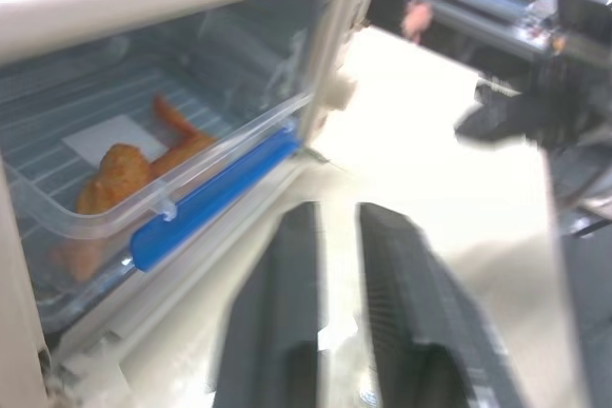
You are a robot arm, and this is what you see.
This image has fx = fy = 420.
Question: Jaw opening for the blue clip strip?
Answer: About 2.0cm across.

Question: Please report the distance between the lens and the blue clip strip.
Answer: I'd say 26.0cm.

